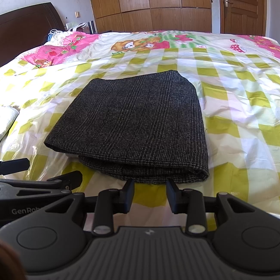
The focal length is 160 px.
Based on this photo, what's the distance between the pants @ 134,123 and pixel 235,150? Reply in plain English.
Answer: Just about 0.150 meters.
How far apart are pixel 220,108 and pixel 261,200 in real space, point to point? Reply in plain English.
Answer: Best guess: 0.188 meters.
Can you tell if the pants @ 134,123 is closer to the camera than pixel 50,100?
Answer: Yep.
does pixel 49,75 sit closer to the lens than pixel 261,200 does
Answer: Nope.
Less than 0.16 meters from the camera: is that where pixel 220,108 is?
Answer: Nope.
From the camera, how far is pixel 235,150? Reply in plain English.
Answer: It's about 0.193 meters away.
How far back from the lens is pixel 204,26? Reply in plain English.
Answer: 1.712 meters from the camera.
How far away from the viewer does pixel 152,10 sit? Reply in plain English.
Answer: Roughly 1.683 meters from the viewpoint.
